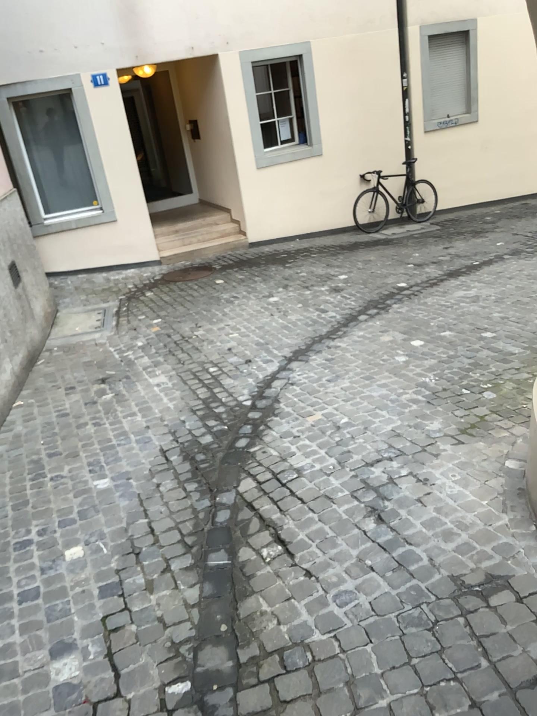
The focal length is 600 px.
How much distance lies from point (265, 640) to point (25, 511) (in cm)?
160

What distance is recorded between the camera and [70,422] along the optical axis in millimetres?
4066

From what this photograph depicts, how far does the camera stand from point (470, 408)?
3502 millimetres

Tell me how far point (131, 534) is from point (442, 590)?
4.64 feet

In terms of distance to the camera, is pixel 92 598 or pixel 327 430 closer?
pixel 92 598

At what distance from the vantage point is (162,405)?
4.15m

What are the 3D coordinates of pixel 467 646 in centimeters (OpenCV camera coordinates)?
(62, 92, 187)

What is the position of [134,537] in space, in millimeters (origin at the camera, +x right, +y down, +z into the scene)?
(-611, 859, 2762)

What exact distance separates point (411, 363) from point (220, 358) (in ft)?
5.03

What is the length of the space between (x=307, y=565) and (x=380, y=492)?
0.55 metres

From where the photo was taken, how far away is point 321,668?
1.90 m

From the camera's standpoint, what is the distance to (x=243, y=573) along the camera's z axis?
2424 mm

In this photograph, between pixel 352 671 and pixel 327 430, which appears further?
pixel 327 430

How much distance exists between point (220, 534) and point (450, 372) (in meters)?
2.11

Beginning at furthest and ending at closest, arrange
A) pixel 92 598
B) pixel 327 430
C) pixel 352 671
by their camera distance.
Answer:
pixel 327 430, pixel 92 598, pixel 352 671

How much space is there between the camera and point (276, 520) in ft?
8.91

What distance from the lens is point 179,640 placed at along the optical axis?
213 centimetres

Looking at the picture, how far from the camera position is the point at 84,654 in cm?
213

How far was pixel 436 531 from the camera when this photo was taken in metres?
2.42

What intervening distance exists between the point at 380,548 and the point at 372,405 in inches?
54.2

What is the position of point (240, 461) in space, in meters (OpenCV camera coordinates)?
(-0.15, 0.61, 3.30)

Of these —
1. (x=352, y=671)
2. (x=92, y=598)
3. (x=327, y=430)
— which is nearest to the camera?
(x=352, y=671)
